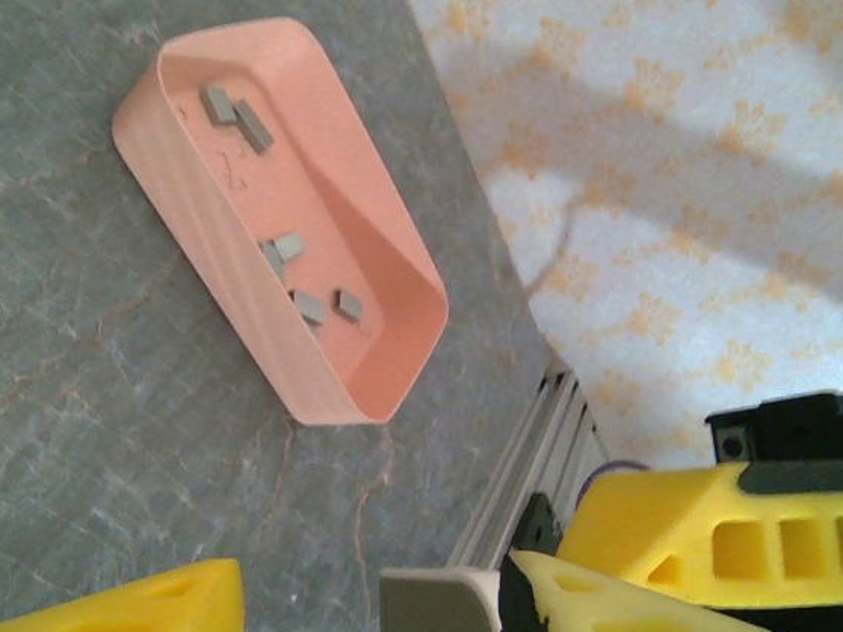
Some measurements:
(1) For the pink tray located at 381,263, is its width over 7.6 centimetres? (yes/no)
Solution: Yes.
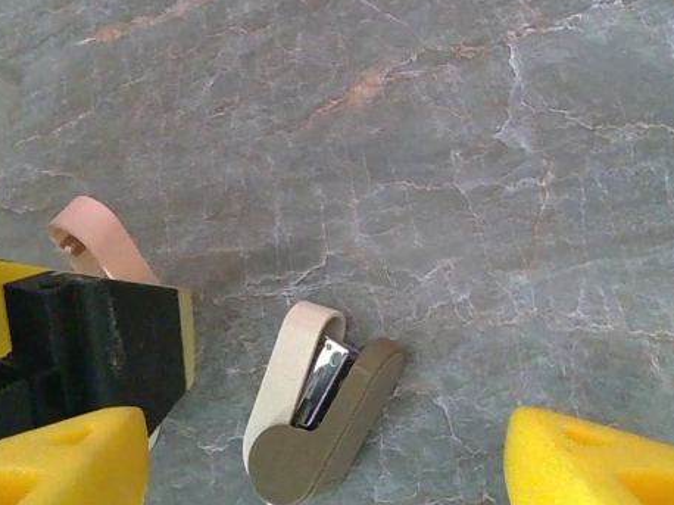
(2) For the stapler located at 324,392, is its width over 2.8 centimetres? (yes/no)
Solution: Yes.
